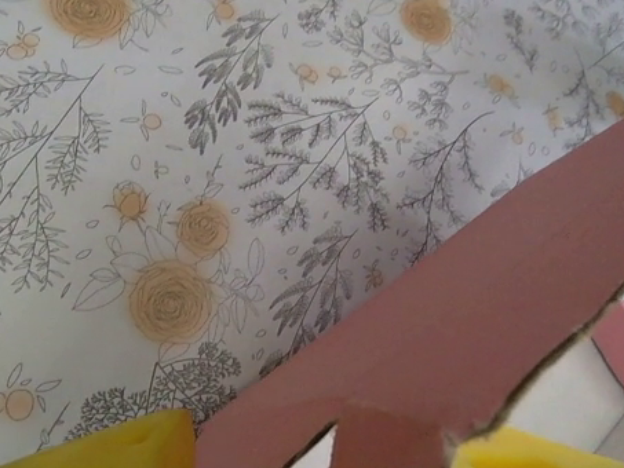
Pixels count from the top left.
Along the viewing direction, how far away is the spot at [287, 69]? Answer: ~12.7 in
Farther one, the spot at [39, 149] or the spot at [593, 77]? Answer: The spot at [593, 77]
whether the spot at [357, 80] is farther from the viewer than the spot at [157, 277] Answer: Yes
distance from camera to the spot at [226, 198]? Answer: ~11.2 in
For the log: distance between the spot at [39, 149] and the spot at [226, 198]? Answer: ~3.8 in
